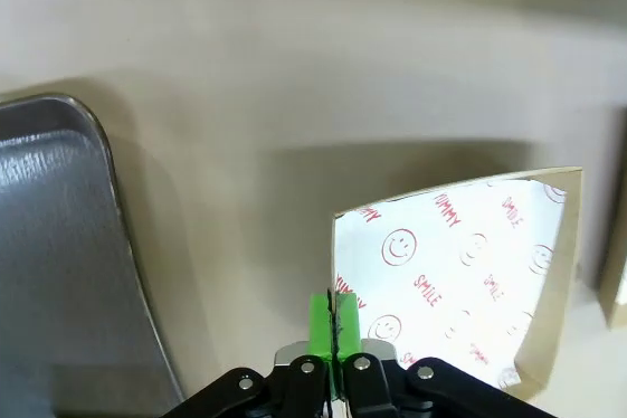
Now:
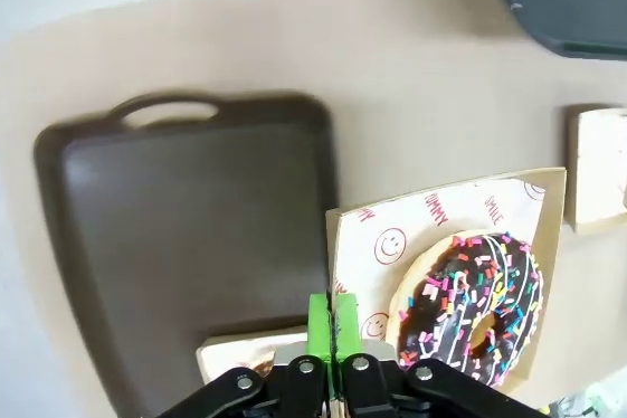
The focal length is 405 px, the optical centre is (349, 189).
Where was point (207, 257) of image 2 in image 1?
[17, 335]
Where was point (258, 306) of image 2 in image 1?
[95, 402]
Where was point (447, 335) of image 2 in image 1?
out of view
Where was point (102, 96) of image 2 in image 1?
out of view
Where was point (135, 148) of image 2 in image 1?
out of view
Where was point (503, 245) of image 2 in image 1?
moved
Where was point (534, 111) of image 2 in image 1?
[573, 113]
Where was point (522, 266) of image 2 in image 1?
moved
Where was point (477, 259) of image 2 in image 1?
moved
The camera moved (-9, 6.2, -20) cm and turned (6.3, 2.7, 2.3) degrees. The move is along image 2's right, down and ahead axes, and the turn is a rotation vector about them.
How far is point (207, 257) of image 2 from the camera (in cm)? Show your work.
In image 1: (17, 335)
Lens distortion: too large to triangulate
Estimated depth ≈ 36.9 cm
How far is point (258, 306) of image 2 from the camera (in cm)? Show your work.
In image 1: (95, 402)
Lens distortion: too large to triangulate
Estimated depth ≈ 38.9 cm
